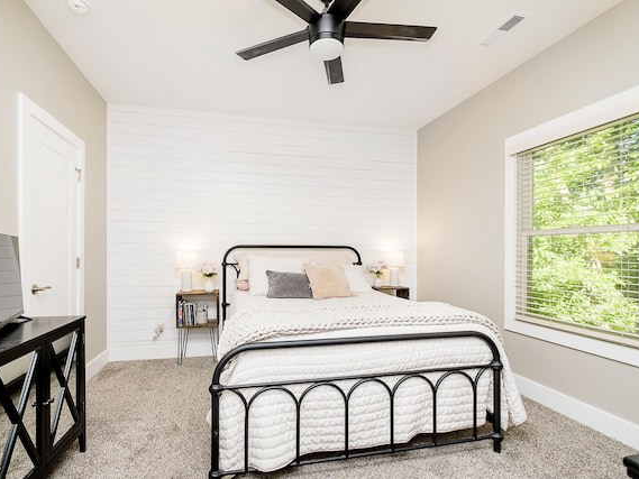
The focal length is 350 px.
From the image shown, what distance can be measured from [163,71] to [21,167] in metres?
1.43

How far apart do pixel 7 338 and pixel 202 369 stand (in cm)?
213

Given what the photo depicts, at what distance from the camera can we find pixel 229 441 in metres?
1.65

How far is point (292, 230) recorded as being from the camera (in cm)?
414

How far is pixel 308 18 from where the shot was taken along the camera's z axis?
1.97 m

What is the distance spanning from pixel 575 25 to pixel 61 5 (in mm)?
3388

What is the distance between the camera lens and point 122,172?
3661 mm

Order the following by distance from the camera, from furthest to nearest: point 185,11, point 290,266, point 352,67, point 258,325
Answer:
point 290,266 → point 352,67 → point 185,11 → point 258,325

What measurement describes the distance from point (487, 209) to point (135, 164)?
3596 mm

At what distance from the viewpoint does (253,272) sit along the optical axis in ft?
11.5

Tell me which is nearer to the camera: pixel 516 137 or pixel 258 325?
pixel 258 325

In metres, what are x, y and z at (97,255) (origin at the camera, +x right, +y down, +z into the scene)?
(-2.16, 0.15, 3.33)

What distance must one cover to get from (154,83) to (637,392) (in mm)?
4281

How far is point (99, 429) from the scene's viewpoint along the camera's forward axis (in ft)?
7.27

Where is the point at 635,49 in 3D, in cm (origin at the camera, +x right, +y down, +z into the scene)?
(191, -115, 219)

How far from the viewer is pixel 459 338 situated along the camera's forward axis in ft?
6.74

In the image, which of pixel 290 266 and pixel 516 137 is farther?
pixel 290 266

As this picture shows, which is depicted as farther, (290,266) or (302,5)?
(290,266)

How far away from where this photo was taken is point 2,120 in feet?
6.23

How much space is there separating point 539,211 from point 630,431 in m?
1.55

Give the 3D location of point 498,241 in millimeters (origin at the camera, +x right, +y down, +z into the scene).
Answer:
(1596, 20, 3190)

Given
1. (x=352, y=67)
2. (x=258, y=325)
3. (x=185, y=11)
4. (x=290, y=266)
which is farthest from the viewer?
(x=290, y=266)

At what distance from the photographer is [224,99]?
3.55 m
